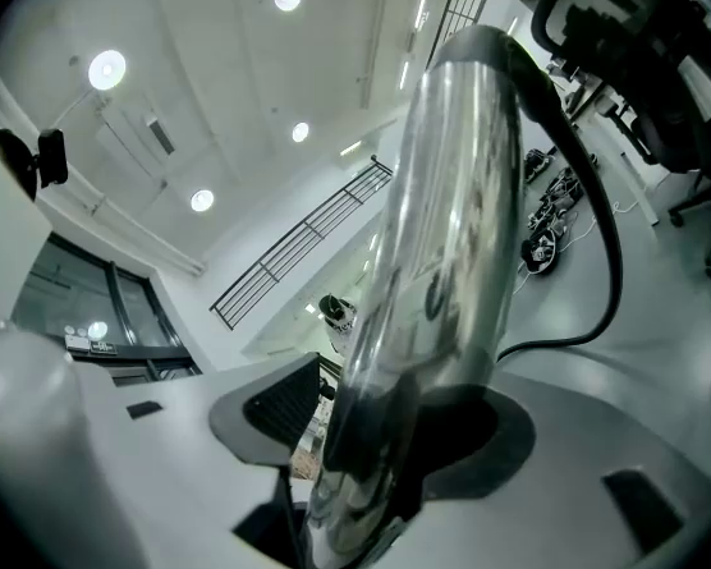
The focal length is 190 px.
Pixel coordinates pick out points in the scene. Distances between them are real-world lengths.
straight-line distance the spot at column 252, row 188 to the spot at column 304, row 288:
3.46 m
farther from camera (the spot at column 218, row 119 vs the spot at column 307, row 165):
the spot at column 307, row 165
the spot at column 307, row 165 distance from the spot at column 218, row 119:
2.90 m
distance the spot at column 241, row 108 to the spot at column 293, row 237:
3.70 m
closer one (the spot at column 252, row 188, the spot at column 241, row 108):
the spot at column 241, row 108
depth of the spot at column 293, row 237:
4.88 m
